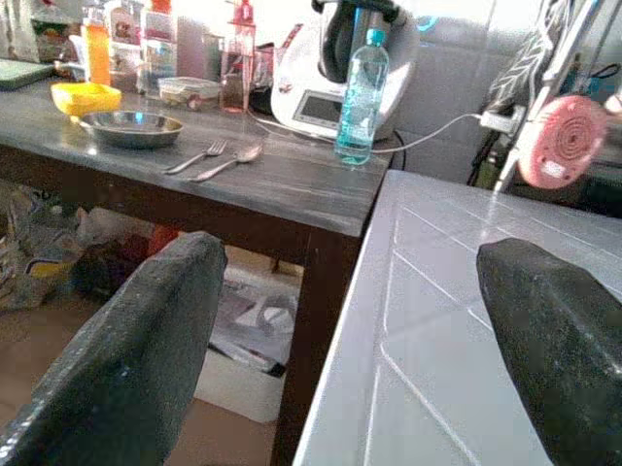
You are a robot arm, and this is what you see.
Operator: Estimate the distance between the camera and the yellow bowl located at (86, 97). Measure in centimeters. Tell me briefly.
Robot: Estimated at 65.5 centimeters.
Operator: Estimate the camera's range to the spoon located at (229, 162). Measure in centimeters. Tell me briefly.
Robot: Estimated at 60.0 centimeters.
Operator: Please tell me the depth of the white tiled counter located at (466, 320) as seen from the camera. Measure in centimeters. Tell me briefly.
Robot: 32.4 centimeters.
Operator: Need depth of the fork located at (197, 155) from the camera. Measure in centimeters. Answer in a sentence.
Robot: The camera is 61.1 centimeters from the fork located at (197, 155).
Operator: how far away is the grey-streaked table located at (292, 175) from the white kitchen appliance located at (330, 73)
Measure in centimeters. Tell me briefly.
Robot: roughly 37.3 centimeters
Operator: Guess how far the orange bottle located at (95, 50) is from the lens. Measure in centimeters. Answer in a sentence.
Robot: Its depth is about 87.9 centimeters.
